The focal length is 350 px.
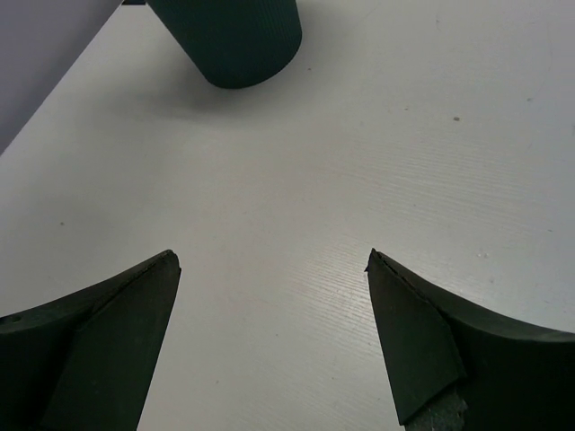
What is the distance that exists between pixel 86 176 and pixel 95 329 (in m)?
0.514

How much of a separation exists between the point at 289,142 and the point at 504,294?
27.9 cm

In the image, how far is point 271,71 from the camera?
489mm

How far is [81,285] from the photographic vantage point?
0.434m

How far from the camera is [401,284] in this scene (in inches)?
4.22

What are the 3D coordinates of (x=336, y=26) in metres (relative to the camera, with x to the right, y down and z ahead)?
(0.070, -0.280, 0.502)

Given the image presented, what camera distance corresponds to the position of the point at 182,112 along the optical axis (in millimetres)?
520

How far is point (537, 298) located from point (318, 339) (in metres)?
0.187

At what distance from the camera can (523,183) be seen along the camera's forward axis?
1.081ft

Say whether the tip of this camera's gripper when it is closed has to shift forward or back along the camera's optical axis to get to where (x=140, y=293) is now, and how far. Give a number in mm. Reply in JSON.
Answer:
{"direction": "back", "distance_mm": 38}

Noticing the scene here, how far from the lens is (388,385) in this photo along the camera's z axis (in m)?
0.291

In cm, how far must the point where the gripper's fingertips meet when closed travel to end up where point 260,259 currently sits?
23.0

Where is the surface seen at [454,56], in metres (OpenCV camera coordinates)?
(0.200, -0.198, 0.418)

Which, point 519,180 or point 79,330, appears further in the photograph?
point 519,180

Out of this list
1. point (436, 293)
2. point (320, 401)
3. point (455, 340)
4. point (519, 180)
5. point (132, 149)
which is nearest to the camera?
point (455, 340)

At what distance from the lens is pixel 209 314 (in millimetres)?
366

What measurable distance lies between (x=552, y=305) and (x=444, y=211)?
11.6cm

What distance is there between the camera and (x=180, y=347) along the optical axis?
0.360m

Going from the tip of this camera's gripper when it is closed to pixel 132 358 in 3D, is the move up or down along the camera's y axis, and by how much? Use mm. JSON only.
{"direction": "down", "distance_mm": 25}

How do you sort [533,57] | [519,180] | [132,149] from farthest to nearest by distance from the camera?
[132,149] > [533,57] > [519,180]

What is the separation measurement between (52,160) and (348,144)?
47.9cm

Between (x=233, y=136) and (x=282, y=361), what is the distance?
289 millimetres

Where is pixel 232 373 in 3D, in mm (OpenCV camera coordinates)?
(-53, 145, 333)

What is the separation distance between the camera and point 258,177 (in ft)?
1.396

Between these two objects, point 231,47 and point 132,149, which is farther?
point 132,149

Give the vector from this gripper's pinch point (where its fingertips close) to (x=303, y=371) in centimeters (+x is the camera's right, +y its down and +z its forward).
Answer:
(2.0, 11.9, 16.6)
